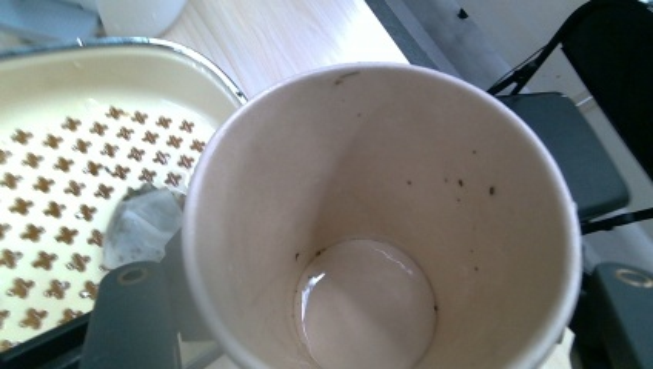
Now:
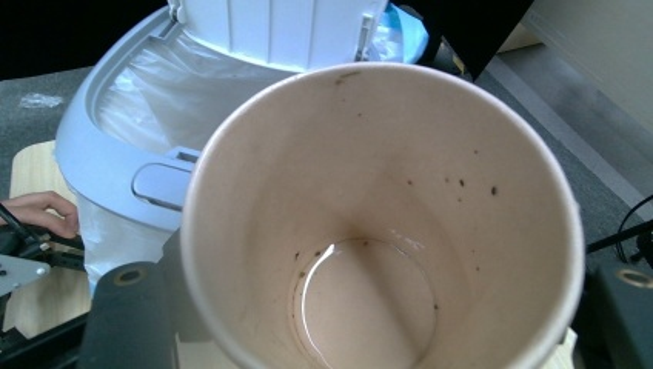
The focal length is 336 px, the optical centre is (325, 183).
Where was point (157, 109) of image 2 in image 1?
out of view
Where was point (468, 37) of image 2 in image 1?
out of view
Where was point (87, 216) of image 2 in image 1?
out of view
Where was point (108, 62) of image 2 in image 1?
out of view
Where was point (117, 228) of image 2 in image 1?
out of view
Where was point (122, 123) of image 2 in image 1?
out of view
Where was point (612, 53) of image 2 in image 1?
out of view
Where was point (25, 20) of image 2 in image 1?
out of view
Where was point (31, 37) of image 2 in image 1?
out of view
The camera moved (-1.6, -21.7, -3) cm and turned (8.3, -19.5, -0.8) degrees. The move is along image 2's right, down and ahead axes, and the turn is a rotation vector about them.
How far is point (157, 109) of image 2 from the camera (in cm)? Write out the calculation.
Same point in image 1: out of view, so can't triangulate
Depth ~ 27.3 cm
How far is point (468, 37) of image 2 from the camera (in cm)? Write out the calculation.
Same point in image 1: out of view, so can't triangulate
Depth ~ 136.1 cm
